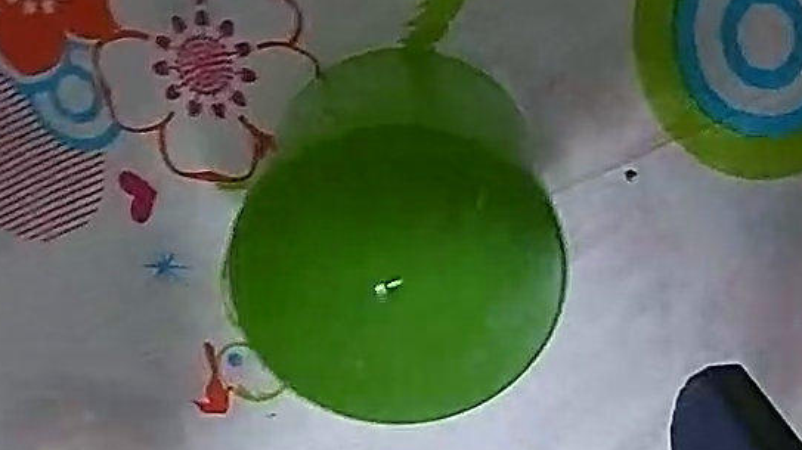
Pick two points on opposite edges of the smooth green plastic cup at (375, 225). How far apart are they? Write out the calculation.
Actual size ≈ 4.7 cm
Opposite edges: (264, 171), (558, 316)
Size in pixels = √((558 − 264)² + (316 − 171)²) = 328 px
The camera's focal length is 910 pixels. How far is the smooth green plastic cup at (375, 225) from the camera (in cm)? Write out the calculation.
Depth = focal length × actual size ÷ size in pixels = 910 × 4.7 ÷ 328 = 13.0 cm
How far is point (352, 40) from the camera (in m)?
0.164
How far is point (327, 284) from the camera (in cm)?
12.7
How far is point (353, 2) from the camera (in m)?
0.163
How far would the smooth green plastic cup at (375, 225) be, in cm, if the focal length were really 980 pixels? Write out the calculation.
Depth = focal length × actual size ÷ size in pixels = 980 × 4.7 ÷ 328 = 14.0 cm
